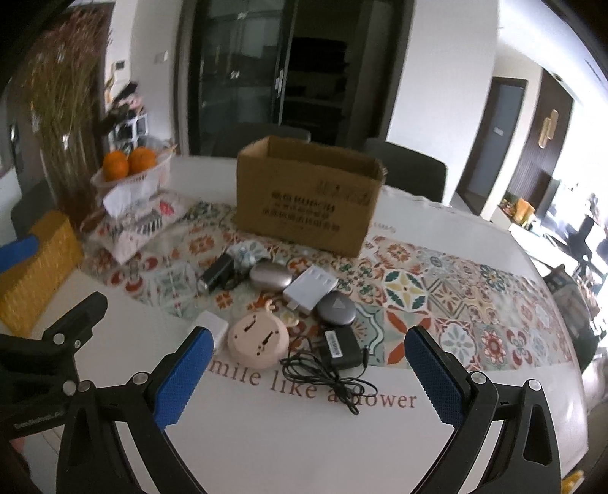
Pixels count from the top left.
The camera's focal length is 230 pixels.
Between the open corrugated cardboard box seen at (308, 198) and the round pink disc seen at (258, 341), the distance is 22.2 centimetres.
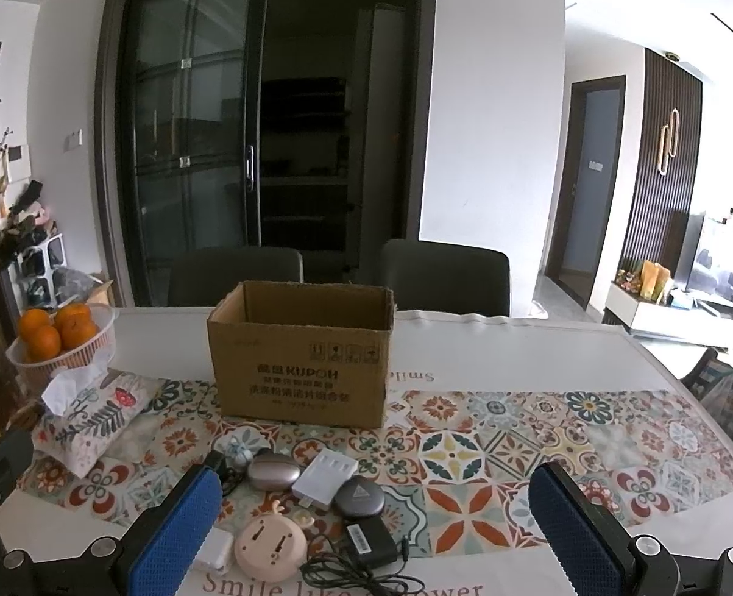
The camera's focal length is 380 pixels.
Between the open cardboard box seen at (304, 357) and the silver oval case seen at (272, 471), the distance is 14.0 centimetres.
